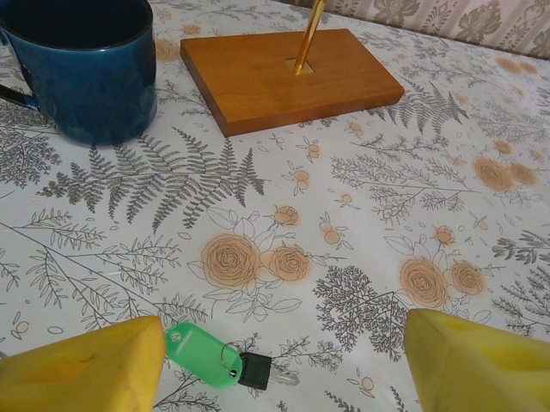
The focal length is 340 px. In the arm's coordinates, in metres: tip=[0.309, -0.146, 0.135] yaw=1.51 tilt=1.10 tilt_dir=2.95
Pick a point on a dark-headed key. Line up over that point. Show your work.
Dark-headed key: at (257, 371)
Spot straight below the gripper: (231, 388)
Gap right in the picture ≈ 0.014 m
Gap up in the picture ≈ 0.010 m
Picture right, in the arm's axes = (cos(yaw), sin(yaw)) = (cos(1.51), sin(1.51)) = (0.061, 0.998)
Picture up, in the arm's axes = (-sin(yaw), cos(yaw)) = (-0.998, 0.061)
Move = gap right × picture right + gap up × picture up = 0.014 × (0.061, 0.998) + 0.010 × (-0.998, 0.061) = (-0.009, 0.015) m
Target = tip + move = (0.309, -0.146) + (-0.009, 0.015) = (0.300, -0.131) m
Length of the move = √((-0.009)² + 0.015²) = 0.017 m
Lined up to begin with (within 0.02 m)? 0.017 < 0.02, so yes
